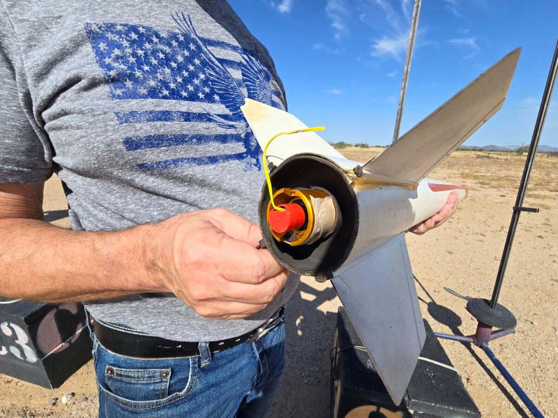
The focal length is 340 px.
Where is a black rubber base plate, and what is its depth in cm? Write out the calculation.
Pixel: (491, 314)
Opposite edges: (467, 303), (516, 324)
Size in the image = sqrt((516 - 467)**2 + (324 - 303)**2) = 53 px
Actual size ~ 15.1 cm
Depth = focal length * actual size / size in the image = 340 * 15.1 / 53 = 96.9 cm
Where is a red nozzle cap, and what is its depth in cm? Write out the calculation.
Pixel: (287, 218)
Opposite edges: (269, 223), (304, 213)
Size in the image = sqrt((304 - 269)**2 + (223 - 213)**2) = 36 px
Actual size ~ 3.0 cm
Depth = focal length * actual size / size in the image = 340 * 3.0 / 36 = 28.3 cm
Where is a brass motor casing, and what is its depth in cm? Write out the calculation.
Pixel: (308, 206)
Opposite edges: (289, 243), (302, 189)
Size in the image = sqrt((302 - 289)**2 + (243 - 189)**2) = 56 px
Actual size ~ 5.0 cm
Depth = focal length * actual size / size in the image = 340 * 5.0 / 56 = 30.4 cm
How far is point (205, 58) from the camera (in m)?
0.42
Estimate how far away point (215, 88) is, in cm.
42.5
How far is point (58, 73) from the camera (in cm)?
34.6
